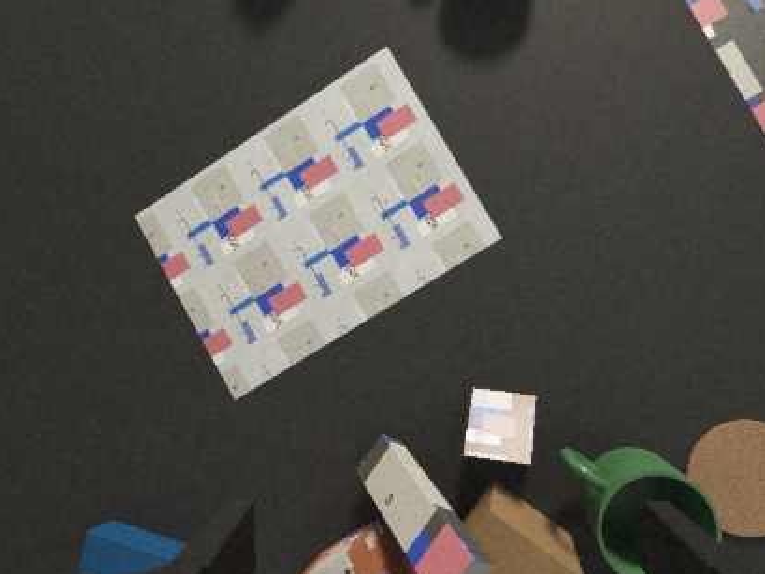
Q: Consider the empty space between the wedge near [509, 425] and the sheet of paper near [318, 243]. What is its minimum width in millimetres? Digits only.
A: 105
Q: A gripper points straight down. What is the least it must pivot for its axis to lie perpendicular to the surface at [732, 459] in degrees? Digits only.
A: 0
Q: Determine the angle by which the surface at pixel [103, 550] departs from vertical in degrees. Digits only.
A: 90
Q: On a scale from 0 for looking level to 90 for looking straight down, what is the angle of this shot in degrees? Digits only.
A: 76
